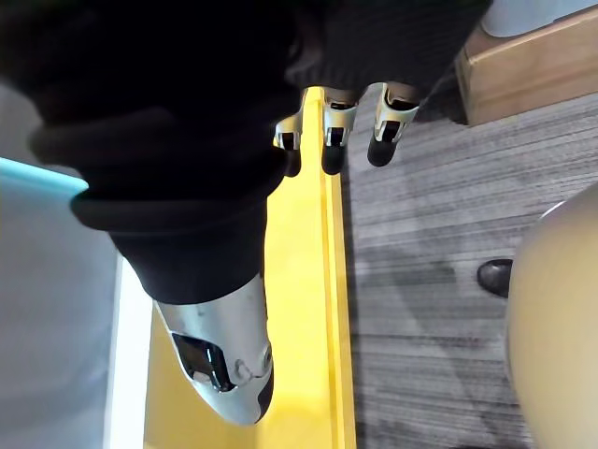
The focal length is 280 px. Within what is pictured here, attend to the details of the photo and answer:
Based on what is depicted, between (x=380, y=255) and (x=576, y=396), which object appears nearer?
(x=576, y=396)

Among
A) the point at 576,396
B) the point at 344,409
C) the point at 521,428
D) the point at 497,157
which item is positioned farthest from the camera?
the point at 497,157

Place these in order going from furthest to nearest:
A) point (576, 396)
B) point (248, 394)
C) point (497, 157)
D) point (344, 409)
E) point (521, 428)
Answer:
1. point (497, 157)
2. point (521, 428)
3. point (344, 409)
4. point (576, 396)
5. point (248, 394)

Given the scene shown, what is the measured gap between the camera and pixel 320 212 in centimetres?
47.9

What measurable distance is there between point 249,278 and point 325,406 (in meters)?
0.433

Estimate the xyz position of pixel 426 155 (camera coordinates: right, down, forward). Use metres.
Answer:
(0.290, -0.171, 0.614)

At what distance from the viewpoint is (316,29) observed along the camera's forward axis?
51mm

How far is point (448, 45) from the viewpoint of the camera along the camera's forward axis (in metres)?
0.060

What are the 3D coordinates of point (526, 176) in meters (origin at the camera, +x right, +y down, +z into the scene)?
(0.429, -0.107, 0.520)

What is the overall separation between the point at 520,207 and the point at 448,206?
0.383 feet

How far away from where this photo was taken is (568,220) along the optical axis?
13.0 centimetres

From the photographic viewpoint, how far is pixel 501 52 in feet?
1.317

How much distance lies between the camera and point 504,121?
553 mm

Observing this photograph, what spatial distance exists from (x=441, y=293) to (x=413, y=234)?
129mm

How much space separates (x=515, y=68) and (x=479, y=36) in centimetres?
8.2

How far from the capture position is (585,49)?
395mm

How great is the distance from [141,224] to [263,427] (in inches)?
20.25

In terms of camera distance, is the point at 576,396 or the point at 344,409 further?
the point at 344,409

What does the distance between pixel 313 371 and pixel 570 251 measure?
0.383 metres

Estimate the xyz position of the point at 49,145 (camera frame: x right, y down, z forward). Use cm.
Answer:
(-3.9, -1.4, 4.5)

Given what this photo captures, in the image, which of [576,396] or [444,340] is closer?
[576,396]

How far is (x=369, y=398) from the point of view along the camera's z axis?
1.936 feet

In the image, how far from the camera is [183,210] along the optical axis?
0.050 metres
